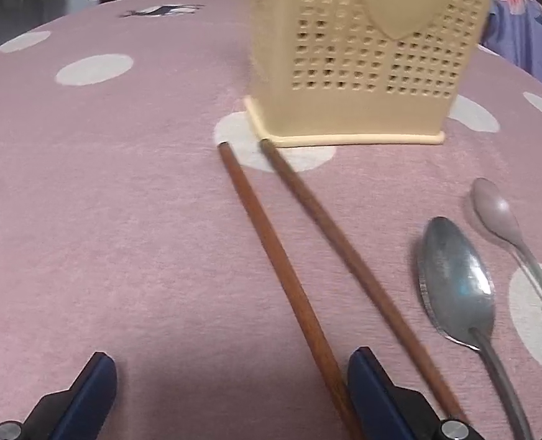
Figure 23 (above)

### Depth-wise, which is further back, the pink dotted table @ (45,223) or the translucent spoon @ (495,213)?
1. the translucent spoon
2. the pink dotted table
1. the translucent spoon

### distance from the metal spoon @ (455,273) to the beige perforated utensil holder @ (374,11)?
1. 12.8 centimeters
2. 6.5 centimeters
1. 12.8 centimeters

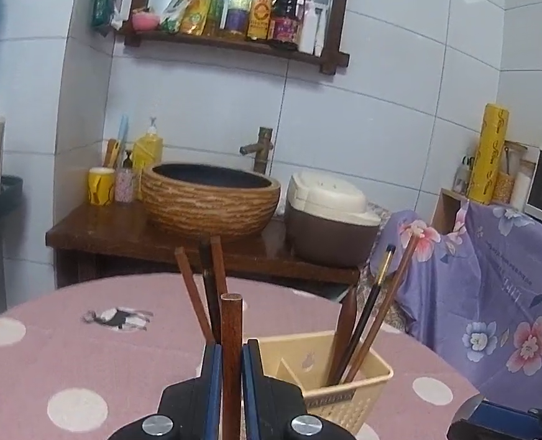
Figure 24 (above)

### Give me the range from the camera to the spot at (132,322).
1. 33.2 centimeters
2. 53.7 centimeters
2. 53.7 centimeters

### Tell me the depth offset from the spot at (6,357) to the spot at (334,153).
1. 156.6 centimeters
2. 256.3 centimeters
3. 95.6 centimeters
3. 95.6 centimeters

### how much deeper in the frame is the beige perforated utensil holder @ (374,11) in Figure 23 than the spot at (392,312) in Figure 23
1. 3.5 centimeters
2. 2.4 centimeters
2. 2.4 centimeters

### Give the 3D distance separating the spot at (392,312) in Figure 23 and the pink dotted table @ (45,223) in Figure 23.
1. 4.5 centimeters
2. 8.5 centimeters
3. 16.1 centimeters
3. 16.1 centimeters

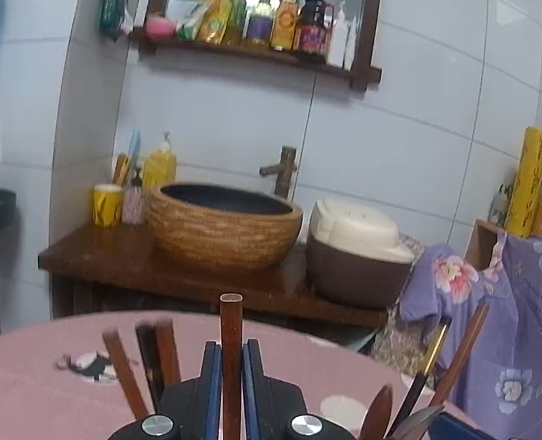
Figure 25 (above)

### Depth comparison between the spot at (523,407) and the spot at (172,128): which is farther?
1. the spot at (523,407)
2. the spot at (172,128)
2. the spot at (172,128)

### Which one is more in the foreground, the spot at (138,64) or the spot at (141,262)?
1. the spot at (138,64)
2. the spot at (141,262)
2. the spot at (141,262)

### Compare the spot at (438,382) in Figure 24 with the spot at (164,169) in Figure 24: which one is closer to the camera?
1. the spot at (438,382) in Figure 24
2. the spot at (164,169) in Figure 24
1. the spot at (438,382) in Figure 24

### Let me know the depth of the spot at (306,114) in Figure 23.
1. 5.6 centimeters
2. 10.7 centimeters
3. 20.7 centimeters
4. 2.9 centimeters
3. 20.7 centimeters

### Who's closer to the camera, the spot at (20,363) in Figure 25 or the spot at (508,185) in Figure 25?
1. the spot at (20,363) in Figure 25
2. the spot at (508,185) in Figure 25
1. the spot at (20,363) in Figure 25

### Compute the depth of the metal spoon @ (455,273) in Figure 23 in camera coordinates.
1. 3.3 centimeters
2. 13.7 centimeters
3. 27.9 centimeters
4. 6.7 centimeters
2. 13.7 centimeters

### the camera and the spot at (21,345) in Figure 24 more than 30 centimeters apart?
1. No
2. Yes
2. Yes

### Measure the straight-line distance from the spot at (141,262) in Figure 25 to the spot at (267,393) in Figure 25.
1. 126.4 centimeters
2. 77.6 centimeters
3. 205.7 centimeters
2. 77.6 centimeters

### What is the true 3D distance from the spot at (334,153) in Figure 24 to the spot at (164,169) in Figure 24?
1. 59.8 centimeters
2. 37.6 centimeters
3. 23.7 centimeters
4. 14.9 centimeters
1. 59.8 centimeters

